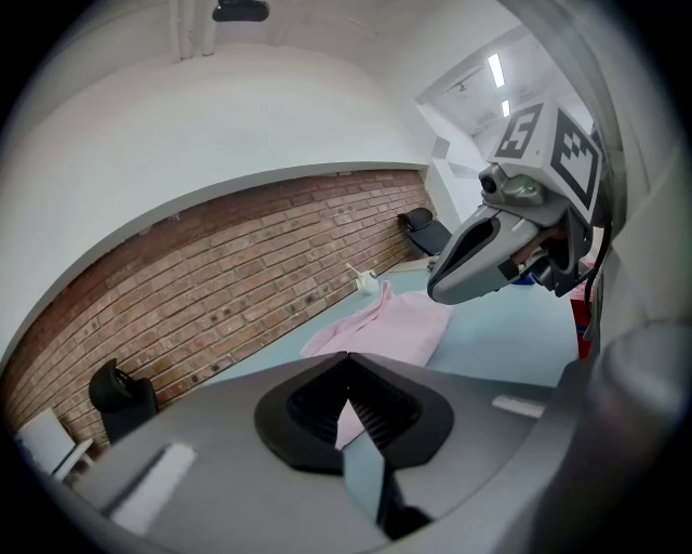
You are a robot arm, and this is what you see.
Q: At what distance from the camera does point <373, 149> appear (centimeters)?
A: 92.5 centimeters
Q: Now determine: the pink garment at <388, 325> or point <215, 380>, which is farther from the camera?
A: Point <215, 380>
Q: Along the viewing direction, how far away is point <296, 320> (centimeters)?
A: 71.2 centimeters
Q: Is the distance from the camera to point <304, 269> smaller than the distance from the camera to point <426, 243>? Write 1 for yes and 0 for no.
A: 1
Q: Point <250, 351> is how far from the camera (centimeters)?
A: 59.5 centimeters
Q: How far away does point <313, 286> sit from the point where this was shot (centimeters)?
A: 77.2 centimeters
